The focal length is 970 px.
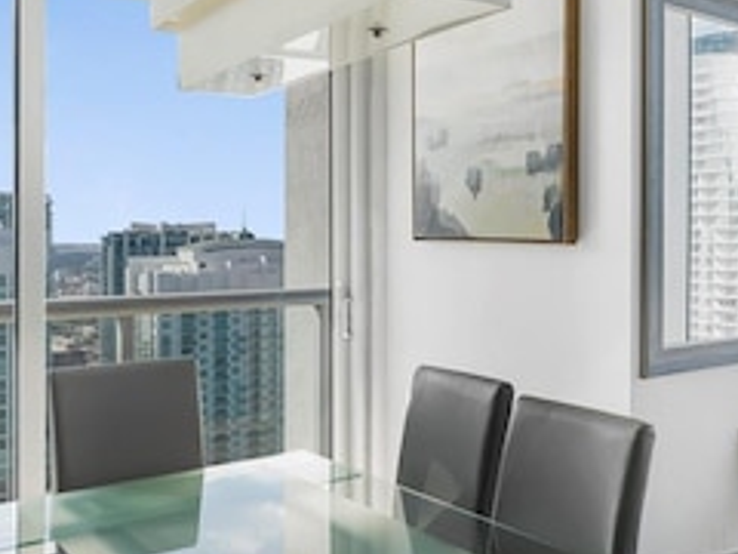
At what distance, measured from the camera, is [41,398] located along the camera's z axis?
3350 mm

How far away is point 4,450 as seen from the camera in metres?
3.36

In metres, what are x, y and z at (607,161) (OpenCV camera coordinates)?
(0.69, -0.33, 2.69)

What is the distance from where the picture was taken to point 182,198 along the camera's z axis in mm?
3630

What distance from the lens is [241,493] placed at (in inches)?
106

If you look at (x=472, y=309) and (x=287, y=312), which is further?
(x=287, y=312)

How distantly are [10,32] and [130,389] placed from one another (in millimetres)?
1244

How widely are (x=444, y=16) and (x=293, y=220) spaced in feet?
7.73

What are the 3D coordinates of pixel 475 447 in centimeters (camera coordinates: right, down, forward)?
(29, 44, 253)

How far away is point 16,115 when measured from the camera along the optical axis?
3.30m

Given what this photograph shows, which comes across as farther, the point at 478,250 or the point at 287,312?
the point at 287,312

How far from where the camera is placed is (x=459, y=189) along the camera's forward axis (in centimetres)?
322

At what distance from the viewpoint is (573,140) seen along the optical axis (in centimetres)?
277

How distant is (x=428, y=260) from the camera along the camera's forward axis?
3481 mm

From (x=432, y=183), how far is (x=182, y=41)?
4.54ft

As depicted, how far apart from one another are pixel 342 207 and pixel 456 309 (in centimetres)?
76

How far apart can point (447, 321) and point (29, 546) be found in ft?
4.95

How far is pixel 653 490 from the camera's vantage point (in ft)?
8.86

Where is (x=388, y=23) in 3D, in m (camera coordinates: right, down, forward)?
(0.04, -0.43, 1.64)

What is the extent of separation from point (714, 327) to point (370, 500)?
1155mm
